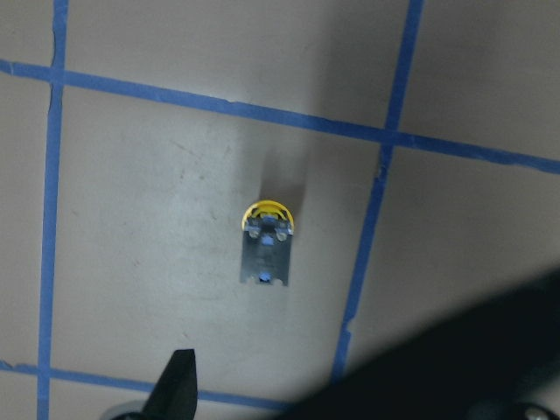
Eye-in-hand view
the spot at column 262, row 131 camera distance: 276 millimeters
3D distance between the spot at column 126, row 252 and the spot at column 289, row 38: 188 millimeters
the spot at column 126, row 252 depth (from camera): 295 millimeters
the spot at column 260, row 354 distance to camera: 318 millimeters
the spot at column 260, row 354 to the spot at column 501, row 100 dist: 255 millimeters
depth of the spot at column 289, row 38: 262 millimeters
